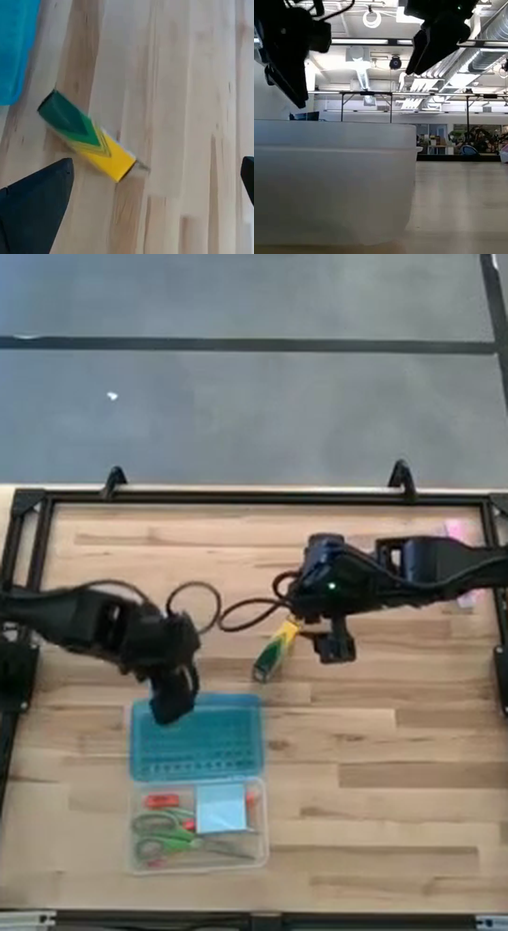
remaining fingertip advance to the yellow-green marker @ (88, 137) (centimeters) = 9.6
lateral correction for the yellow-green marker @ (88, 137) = left
